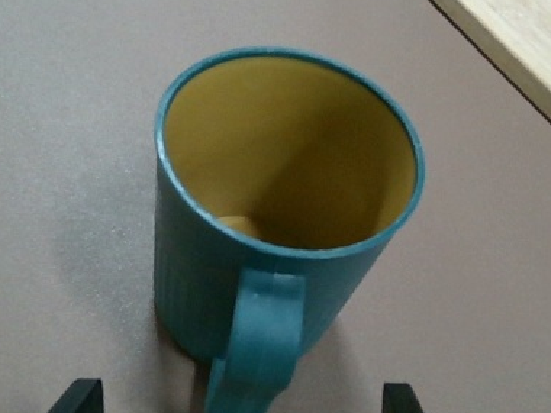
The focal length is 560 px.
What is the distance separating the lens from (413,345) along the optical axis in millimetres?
242

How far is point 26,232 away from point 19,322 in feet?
0.14

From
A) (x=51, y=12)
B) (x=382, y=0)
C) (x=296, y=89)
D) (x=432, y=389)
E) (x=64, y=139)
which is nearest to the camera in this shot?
(x=296, y=89)

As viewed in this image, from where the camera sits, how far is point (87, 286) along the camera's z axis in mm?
228

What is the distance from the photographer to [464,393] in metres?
0.23

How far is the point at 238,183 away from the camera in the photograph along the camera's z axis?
0.24 m

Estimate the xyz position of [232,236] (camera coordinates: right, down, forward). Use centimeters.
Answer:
(-1.1, 0.8, 14.3)

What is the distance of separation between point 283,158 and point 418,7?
0.24m

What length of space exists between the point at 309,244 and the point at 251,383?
0.375 feet

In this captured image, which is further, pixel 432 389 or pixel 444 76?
pixel 444 76

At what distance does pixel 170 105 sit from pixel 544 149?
26.1cm

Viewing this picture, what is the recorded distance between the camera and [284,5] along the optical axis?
1.230 ft

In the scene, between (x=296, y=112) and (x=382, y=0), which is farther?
(x=382, y=0)

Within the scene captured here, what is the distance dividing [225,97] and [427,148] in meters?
0.16

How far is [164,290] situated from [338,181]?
0.08m

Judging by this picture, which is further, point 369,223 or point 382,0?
point 382,0

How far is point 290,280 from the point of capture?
0.15m

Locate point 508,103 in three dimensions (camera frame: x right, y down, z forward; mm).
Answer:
(150, -66, 360)

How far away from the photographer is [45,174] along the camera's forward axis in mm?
256

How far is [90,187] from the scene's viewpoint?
0.842 feet

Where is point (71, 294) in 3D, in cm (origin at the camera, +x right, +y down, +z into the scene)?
(-8.1, 3.5, 22.4)

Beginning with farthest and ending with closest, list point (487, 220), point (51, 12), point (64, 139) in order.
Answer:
point (51, 12), point (487, 220), point (64, 139)

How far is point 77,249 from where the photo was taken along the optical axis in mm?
237
